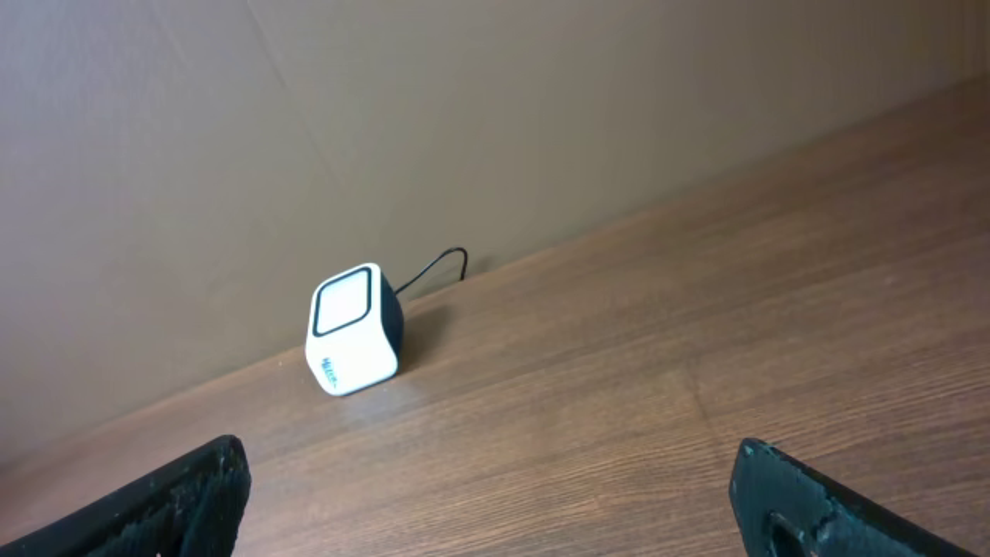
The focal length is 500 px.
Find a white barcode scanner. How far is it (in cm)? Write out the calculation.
Pixel: (356, 310)
Endpoints: (305, 349), (401, 310)
Span in pixels = sqrt((401 - 305)**2 + (349 - 310)**2) = 104 px
Real span ~ 10.8 cm
Depth = focal length * real span / span in pixels = 500 * 10.8 / 104 = 51.9 cm
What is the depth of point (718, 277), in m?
0.426
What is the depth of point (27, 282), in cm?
67.6
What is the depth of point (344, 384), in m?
0.515
